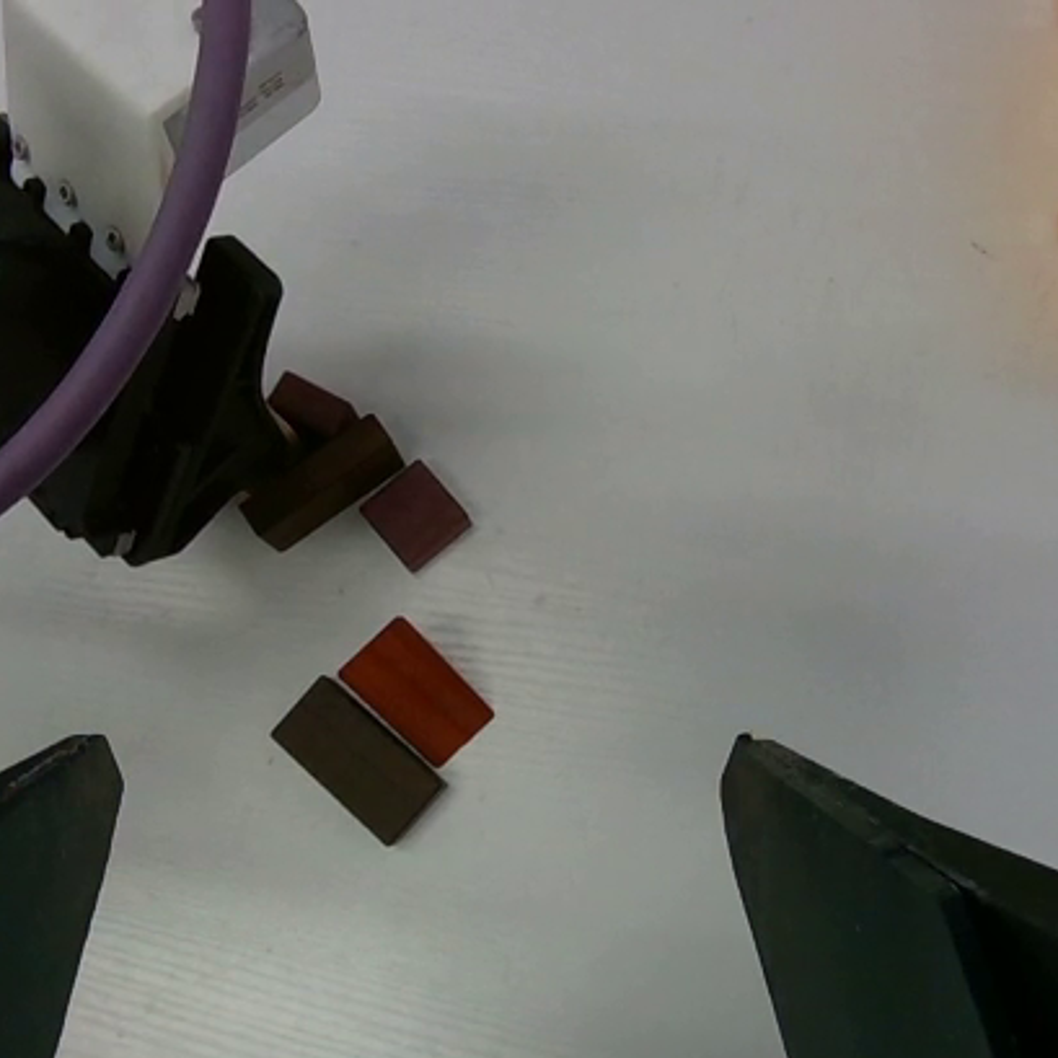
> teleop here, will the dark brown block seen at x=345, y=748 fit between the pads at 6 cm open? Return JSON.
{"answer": true}
